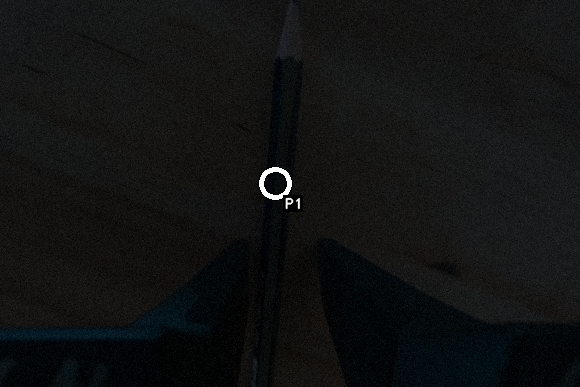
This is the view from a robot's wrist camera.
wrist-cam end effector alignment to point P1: left by 5 millimetres and up by 24 millimetres
